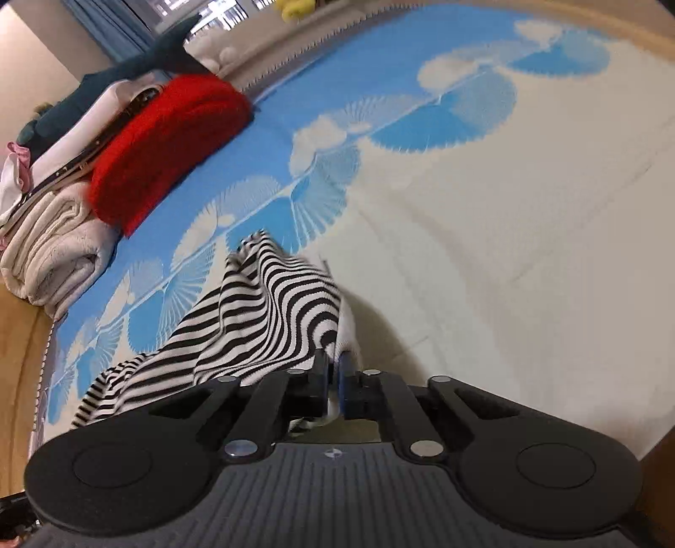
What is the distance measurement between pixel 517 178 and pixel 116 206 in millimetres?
1001

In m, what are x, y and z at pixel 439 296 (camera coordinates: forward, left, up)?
(0.265, -0.091, -0.010)

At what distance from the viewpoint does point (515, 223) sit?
0.260 metres

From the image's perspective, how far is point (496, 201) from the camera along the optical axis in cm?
28.2

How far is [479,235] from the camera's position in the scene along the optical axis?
0.898 feet

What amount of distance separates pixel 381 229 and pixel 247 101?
71.1 centimetres

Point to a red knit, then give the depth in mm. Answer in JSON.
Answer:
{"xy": [169, 139], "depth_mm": 708}

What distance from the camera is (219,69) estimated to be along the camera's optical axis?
1022mm

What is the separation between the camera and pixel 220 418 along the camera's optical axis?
0.237ft

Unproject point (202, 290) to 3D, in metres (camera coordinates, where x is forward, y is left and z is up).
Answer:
(0.465, 0.209, -0.009)

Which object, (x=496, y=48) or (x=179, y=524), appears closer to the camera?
(x=179, y=524)

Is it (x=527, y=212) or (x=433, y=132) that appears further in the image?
(x=433, y=132)

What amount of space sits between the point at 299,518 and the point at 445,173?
36.4cm

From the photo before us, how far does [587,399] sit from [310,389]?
0.674 feet

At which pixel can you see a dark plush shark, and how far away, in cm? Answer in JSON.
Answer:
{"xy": [127, 72], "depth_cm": 66.1}

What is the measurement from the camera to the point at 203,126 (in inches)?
28.67

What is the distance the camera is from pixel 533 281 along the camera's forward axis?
226 mm

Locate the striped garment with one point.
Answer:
(262, 312)

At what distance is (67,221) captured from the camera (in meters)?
0.754

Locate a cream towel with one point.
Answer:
(55, 253)

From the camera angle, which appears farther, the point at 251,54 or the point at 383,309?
the point at 251,54
